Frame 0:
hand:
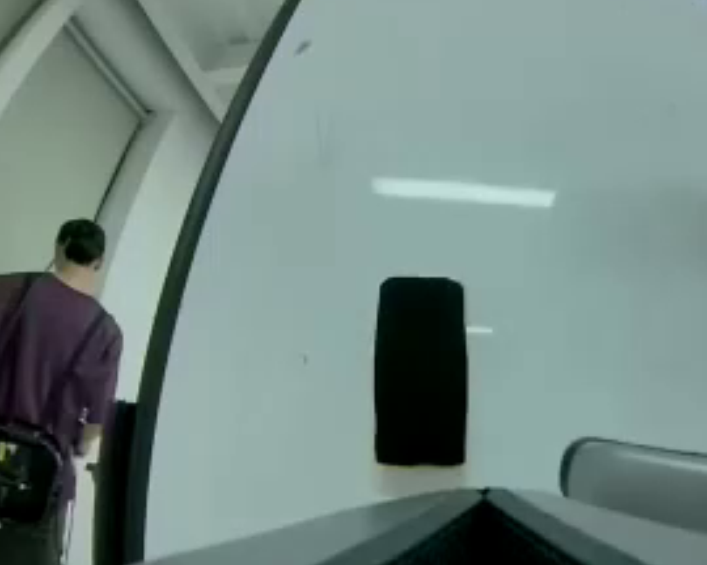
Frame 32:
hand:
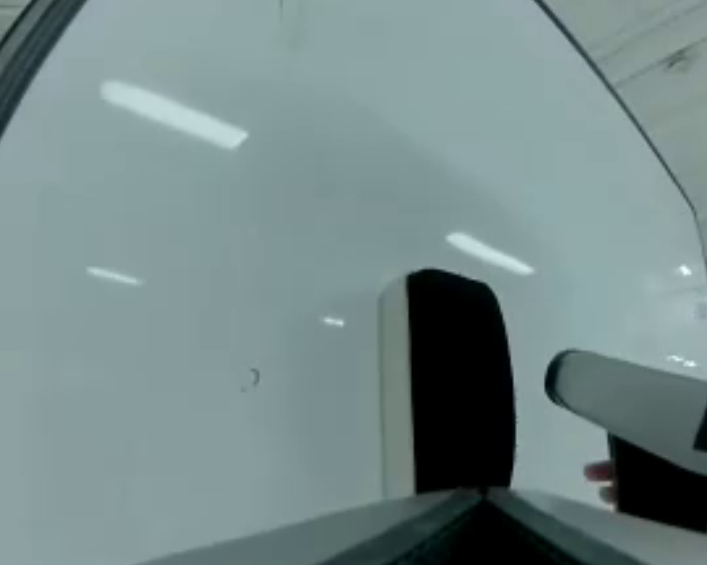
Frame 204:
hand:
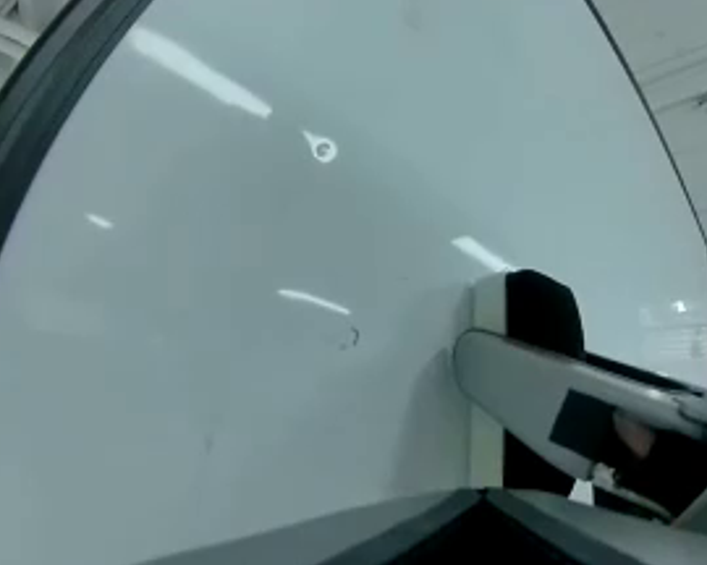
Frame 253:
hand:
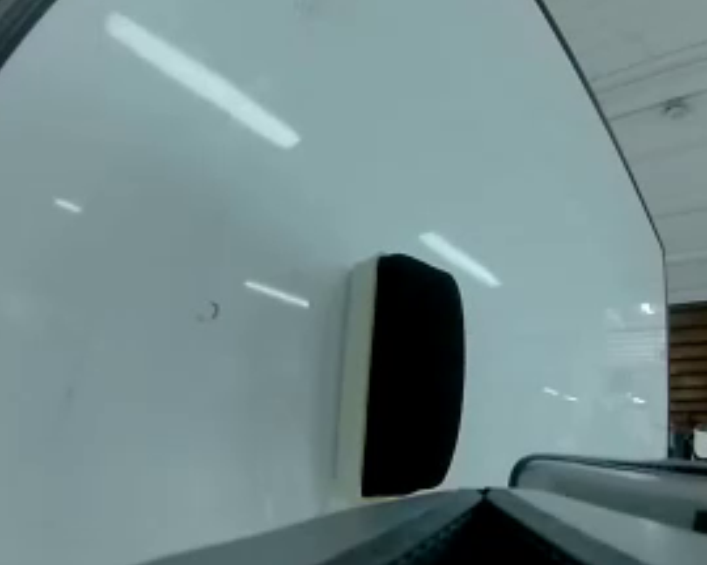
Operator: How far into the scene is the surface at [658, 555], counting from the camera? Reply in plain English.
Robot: The camera sees the surface at [658, 555] at a depth of 4.9cm.
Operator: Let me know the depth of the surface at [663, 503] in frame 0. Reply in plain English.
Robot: As far as I can tell, the surface at [663, 503] in frame 0 is 6.5cm from the camera.
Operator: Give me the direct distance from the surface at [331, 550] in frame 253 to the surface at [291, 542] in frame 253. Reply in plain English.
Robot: As the crow flies, the surface at [331, 550] in frame 253 to the surface at [291, 542] in frame 253 is 0.9cm.
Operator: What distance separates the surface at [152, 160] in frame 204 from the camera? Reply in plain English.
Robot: Relative to the camera, the surface at [152, 160] in frame 204 sits at a depth of 12.0cm.
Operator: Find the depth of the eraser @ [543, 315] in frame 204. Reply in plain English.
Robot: From the lens, the eraser @ [543, 315] in frame 204 is about 16.6cm away.
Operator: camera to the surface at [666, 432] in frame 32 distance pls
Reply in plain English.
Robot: As far as I can tell, the surface at [666, 432] in frame 32 is 8.7cm from the camera.
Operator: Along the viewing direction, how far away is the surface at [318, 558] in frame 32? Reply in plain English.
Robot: Along the camera's viewing axis, the surface at [318, 558] in frame 32 is 6.9cm out.
